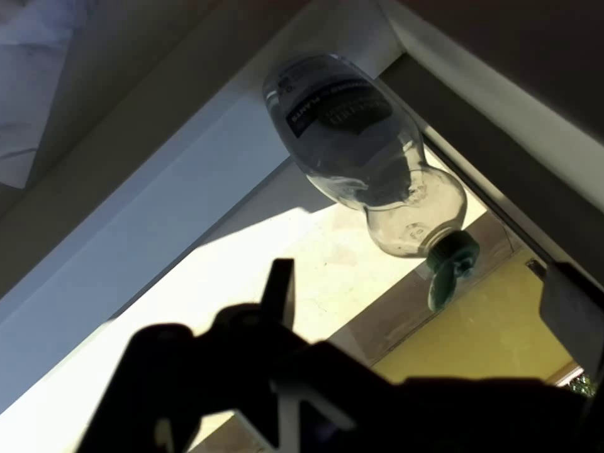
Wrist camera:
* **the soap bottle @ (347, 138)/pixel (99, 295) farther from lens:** pixel (99, 295)
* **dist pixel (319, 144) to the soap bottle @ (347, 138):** 0.8 inches
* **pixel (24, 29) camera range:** 13.4 inches
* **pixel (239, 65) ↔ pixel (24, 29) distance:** 5.9 inches
